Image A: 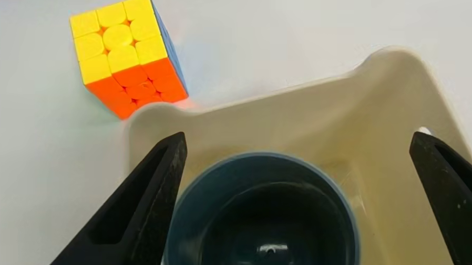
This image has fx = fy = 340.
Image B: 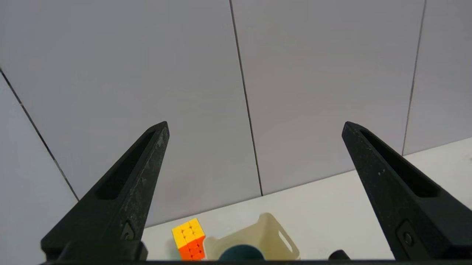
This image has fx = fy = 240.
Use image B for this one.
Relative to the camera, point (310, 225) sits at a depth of 499 millimetres.
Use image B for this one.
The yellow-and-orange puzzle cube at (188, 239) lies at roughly 452 millimetres from the camera.
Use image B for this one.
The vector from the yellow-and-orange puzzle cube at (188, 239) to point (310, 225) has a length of 250 millimetres.
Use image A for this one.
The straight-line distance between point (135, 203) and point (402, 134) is 127 millimetres.
